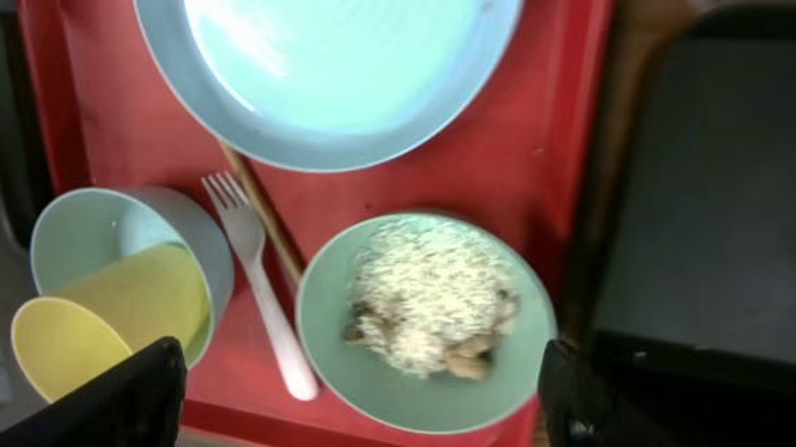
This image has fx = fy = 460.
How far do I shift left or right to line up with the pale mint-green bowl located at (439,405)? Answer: 4.1 cm to the right
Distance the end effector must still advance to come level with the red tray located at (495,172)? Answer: About 14.0 cm
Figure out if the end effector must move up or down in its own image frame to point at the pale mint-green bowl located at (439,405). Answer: Down
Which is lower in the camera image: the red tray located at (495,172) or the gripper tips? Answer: The gripper tips
